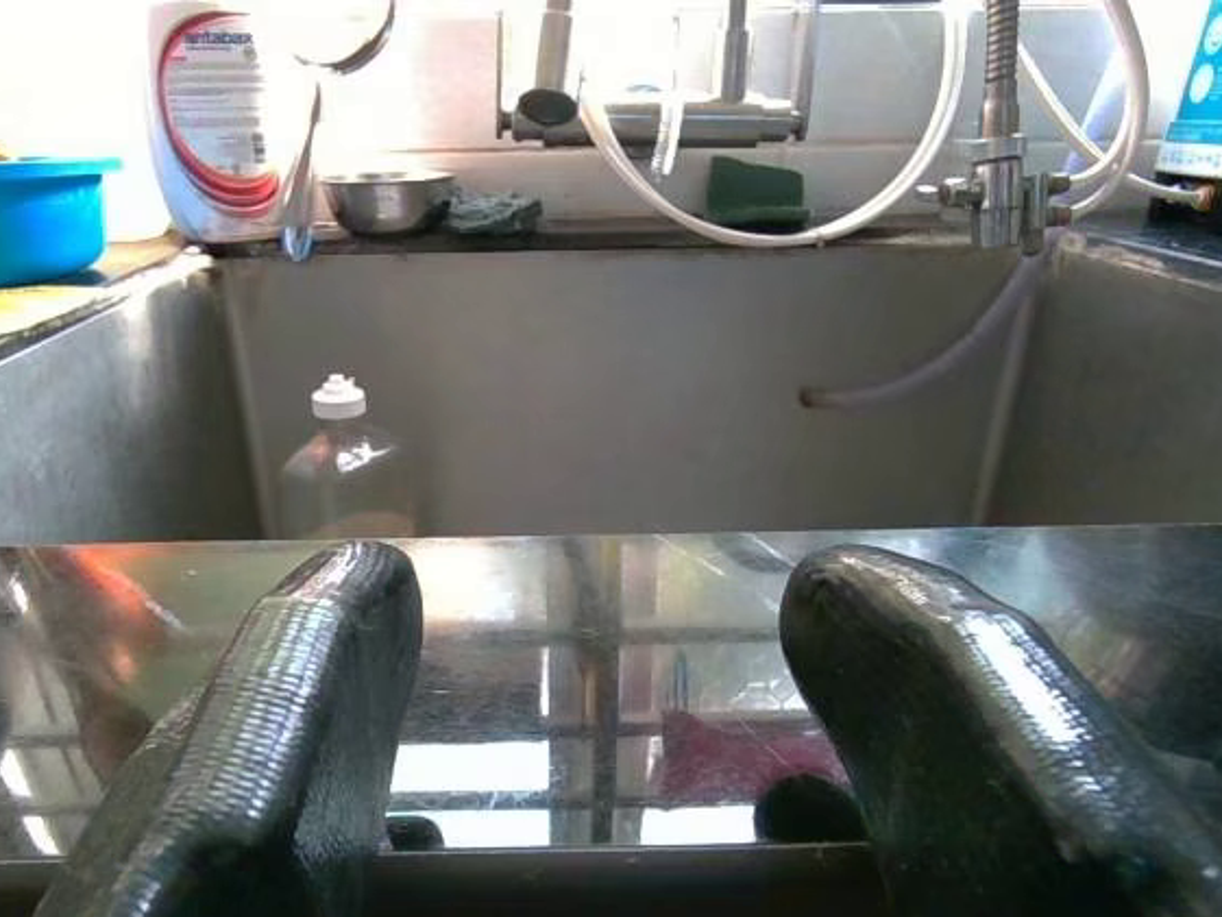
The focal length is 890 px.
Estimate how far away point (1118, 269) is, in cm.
46.7
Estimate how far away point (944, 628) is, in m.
0.073
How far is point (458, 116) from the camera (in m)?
0.540
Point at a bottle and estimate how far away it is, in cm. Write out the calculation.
Pixel: (345, 484)
Endpoints: (290, 457), (404, 457)
Size in pixels = 404 - 290 = 114 px
True size ≈ 6.4 cm
Distance = focal length · true size / size in pixels = 890 · 6.4 / 114 = 50.0 cm
